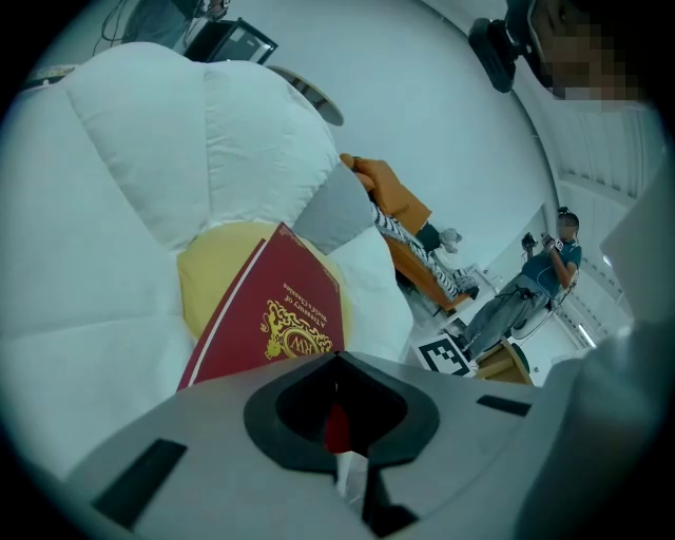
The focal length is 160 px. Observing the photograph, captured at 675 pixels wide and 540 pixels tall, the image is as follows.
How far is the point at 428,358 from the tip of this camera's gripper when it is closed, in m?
0.11

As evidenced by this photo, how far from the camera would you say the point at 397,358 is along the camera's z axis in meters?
0.35

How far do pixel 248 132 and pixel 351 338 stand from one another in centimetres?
48.3

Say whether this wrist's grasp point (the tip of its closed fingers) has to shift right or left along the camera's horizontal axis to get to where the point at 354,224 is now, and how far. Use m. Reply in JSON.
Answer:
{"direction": "right", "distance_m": 0.055}

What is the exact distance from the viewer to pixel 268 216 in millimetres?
381

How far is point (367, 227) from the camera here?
0.58 meters

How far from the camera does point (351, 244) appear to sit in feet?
1.72

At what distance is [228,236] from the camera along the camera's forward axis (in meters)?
0.26

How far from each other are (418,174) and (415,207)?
39.5 centimetres

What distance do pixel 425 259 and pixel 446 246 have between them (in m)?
0.68

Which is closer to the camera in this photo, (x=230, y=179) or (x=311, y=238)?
(x=230, y=179)

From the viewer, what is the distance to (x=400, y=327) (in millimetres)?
407

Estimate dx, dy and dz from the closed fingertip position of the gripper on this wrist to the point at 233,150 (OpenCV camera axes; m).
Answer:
(-0.202, -0.282, 0.118)

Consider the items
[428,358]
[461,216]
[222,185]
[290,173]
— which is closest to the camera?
[428,358]

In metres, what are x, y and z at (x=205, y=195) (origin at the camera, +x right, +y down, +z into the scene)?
(-0.235, -0.134, 0.223)

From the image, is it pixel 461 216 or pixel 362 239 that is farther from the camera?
pixel 461 216

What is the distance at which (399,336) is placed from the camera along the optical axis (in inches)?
15.25

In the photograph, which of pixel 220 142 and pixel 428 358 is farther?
pixel 220 142

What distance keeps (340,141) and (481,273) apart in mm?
2364

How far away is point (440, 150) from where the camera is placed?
1.23 meters

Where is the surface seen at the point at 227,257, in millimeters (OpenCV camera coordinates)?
(-175, -20, 228)

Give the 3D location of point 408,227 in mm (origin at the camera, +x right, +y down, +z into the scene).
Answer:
(706, -420, 1446)

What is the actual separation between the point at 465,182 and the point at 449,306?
1.38 meters

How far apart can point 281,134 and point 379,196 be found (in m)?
0.96

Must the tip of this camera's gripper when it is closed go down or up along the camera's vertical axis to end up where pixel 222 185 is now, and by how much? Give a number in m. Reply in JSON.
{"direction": "up", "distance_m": 0.217}

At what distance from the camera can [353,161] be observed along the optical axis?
42.60 inches

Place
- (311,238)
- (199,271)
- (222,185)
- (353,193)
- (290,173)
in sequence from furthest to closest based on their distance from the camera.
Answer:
1. (353,193)
2. (311,238)
3. (290,173)
4. (222,185)
5. (199,271)
